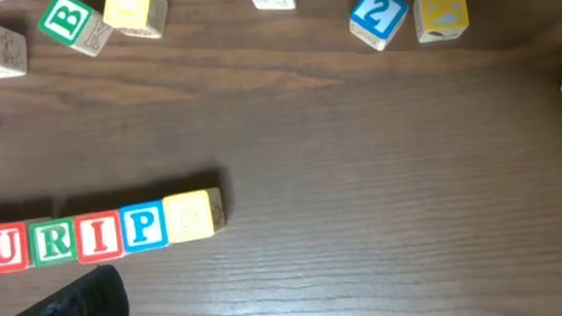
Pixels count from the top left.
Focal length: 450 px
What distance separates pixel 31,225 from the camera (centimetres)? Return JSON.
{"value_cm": 32.1}
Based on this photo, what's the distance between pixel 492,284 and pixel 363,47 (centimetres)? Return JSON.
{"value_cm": 19.3}
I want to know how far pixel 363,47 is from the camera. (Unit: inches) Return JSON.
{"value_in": 12.6}
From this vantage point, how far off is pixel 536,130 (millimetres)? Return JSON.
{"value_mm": 302}
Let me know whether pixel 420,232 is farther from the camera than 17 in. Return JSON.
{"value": false}
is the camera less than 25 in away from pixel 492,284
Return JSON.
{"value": true}
